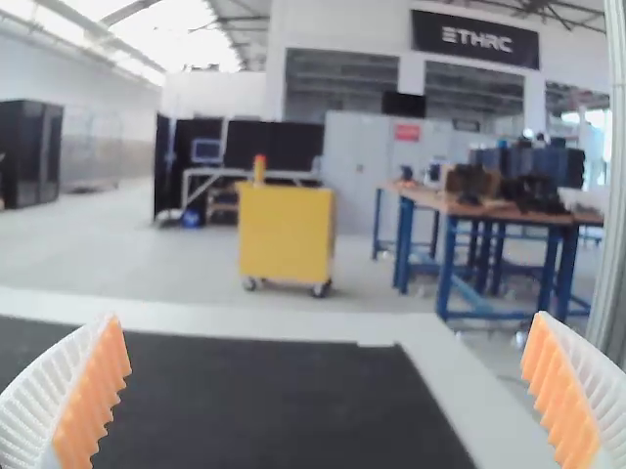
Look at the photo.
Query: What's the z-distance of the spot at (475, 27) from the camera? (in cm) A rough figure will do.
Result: It's roughly 558 cm from the lens.
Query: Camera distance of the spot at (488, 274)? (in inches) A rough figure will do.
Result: Roughly 160 in from the viewpoint.
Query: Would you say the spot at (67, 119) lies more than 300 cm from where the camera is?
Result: yep
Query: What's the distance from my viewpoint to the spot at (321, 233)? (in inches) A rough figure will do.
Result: Approximately 138 in.
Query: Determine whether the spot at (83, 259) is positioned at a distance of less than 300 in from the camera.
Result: yep
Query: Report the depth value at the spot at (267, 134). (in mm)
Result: It's roughly 5419 mm from the lens.
